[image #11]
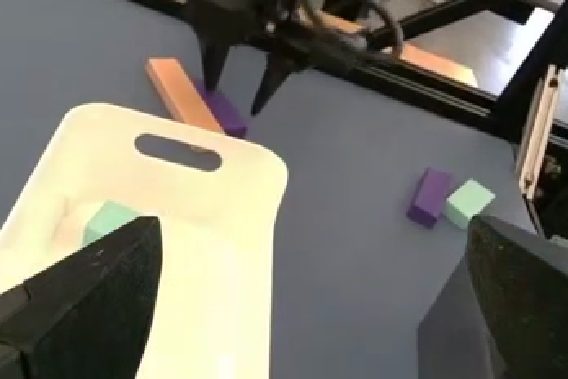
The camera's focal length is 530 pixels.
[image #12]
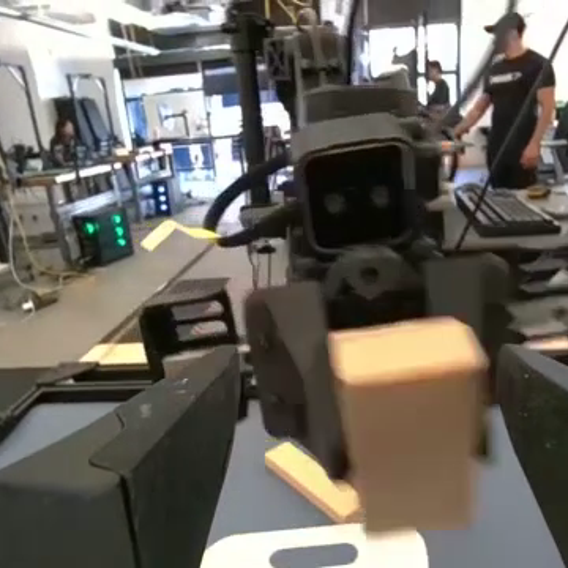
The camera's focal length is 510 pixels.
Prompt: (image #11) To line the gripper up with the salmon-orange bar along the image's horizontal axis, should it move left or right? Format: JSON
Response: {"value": "left"}

